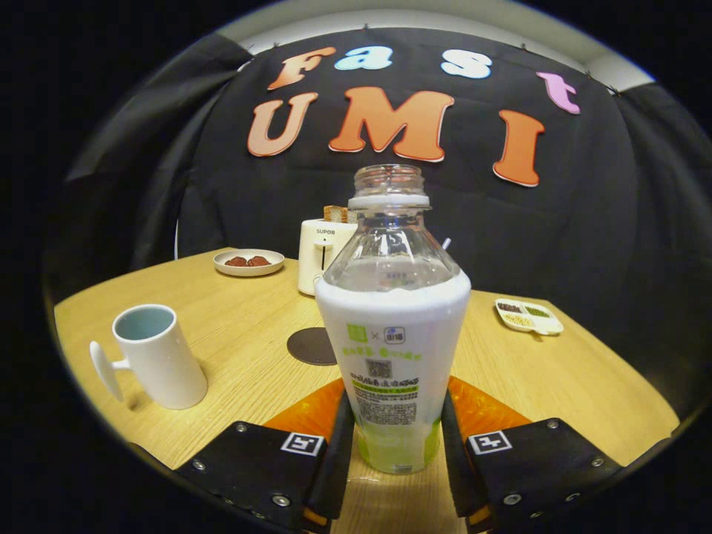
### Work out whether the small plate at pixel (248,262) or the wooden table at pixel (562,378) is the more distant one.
small plate

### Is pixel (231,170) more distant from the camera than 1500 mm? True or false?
False

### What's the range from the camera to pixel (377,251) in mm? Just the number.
84

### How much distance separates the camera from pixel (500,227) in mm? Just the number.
588

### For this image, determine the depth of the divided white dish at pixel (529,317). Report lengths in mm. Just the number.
401

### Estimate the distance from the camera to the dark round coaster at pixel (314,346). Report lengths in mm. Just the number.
294

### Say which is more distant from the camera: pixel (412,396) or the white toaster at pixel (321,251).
white toaster at pixel (321,251)

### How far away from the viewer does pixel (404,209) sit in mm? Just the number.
85

